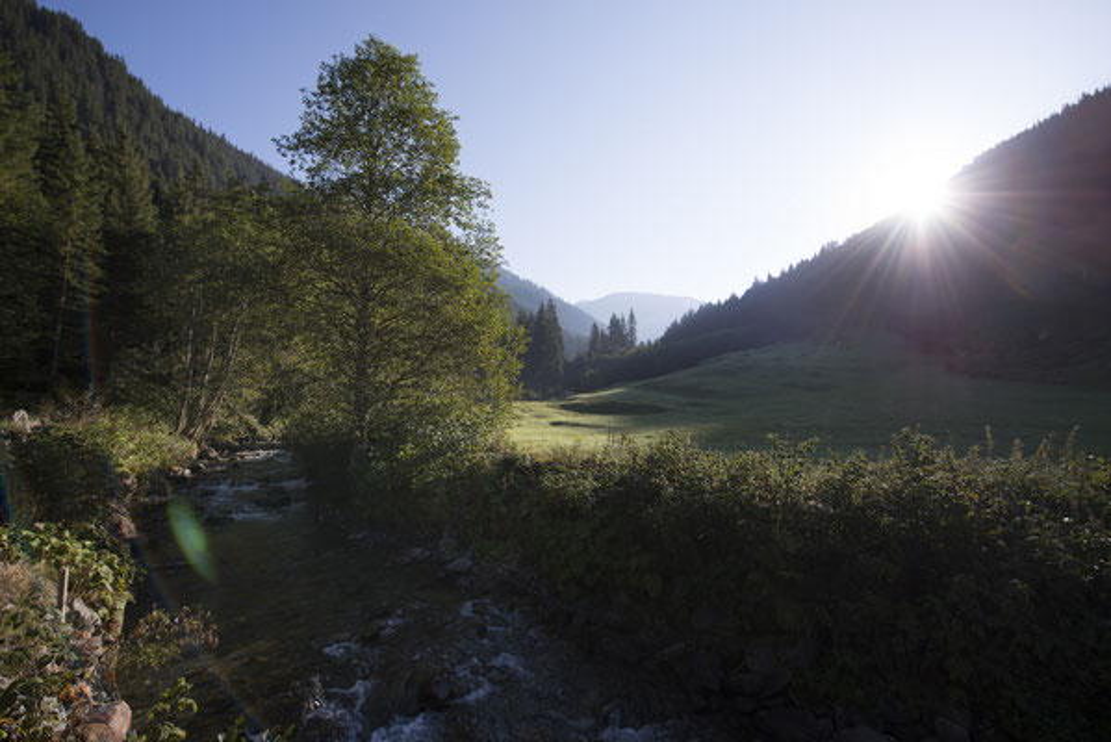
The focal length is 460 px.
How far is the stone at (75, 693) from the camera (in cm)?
501.6
